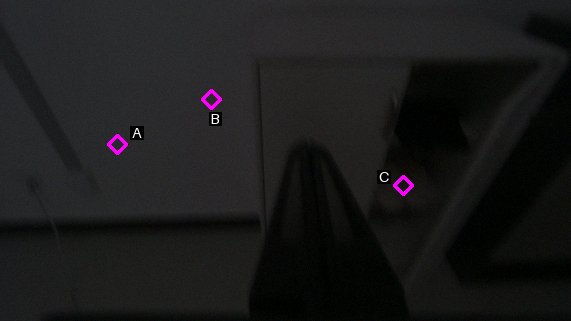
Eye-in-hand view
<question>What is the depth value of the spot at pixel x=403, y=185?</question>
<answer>Around 75.4 cm.</answer>
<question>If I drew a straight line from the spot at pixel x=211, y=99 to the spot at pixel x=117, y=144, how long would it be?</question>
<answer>Around 30.1 cm.</answer>
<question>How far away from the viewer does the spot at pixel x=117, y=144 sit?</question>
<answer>Around 78.4 cm.</answer>
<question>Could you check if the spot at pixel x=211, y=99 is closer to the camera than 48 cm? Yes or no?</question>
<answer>No.</answer>
